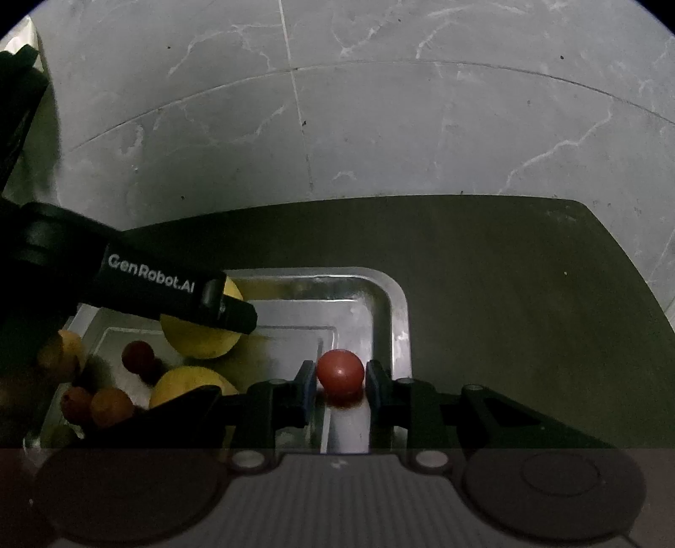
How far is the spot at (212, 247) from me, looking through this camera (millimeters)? 295 millimeters
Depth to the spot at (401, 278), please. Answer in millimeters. 237 millimeters
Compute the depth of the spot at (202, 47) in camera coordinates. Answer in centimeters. 20.3 centimeters
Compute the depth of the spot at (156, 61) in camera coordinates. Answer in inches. 8.1 inches
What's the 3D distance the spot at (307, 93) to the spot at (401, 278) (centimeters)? 19.1 centimeters
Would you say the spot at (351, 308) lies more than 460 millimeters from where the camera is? no
